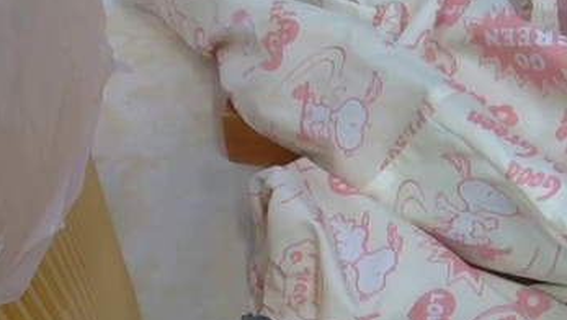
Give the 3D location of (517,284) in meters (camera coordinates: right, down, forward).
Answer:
(0.117, 0.065, 0.389)

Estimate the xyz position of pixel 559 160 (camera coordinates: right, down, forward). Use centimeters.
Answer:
(13.7, 0.2, 39.6)

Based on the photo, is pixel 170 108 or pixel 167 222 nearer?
pixel 167 222

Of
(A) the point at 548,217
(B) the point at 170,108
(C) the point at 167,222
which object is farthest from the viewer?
(B) the point at 170,108

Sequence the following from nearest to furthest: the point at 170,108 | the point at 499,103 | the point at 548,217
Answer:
the point at 548,217
the point at 499,103
the point at 170,108

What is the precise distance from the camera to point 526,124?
40.6 centimetres

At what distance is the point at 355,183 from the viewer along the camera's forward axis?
0.410 m

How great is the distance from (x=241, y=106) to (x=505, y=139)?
0.158 meters

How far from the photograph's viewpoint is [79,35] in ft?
0.602

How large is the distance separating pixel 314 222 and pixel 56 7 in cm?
22.0

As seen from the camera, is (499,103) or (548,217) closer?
(548,217)

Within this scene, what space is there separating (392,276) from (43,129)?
248 millimetres

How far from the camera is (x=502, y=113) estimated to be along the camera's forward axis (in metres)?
0.409

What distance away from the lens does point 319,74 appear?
1.384 ft

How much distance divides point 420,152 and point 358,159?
0.034 metres

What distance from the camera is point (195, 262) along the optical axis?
17.72 inches

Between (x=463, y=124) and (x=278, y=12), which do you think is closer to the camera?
(x=463, y=124)

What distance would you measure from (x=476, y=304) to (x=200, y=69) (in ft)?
0.939

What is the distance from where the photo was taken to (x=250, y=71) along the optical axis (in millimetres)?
451

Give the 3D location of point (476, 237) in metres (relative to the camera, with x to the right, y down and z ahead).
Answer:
(0.096, 0.041, 0.388)

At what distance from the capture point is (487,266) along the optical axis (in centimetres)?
39.6

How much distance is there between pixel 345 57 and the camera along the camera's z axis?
1.358 ft

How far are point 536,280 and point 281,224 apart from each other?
0.445ft
